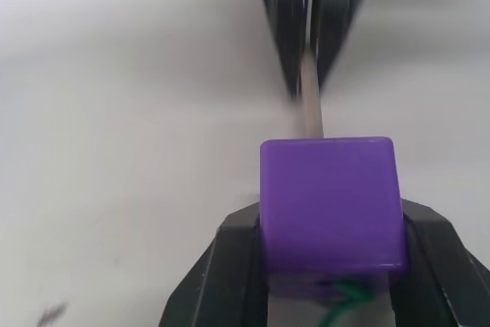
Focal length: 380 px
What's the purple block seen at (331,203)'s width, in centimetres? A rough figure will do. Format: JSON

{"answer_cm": 3}

